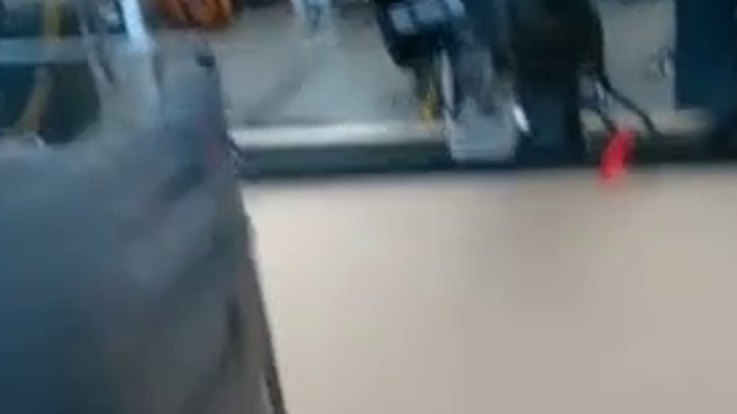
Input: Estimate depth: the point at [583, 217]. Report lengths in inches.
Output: 18.1
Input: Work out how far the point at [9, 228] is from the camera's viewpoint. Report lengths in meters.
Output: 0.192
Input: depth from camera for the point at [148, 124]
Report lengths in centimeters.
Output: 24.5
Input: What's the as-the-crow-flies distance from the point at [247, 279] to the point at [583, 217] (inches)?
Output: 8.6
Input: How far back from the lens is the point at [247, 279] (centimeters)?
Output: 30.7
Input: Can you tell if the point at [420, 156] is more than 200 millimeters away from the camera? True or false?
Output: True
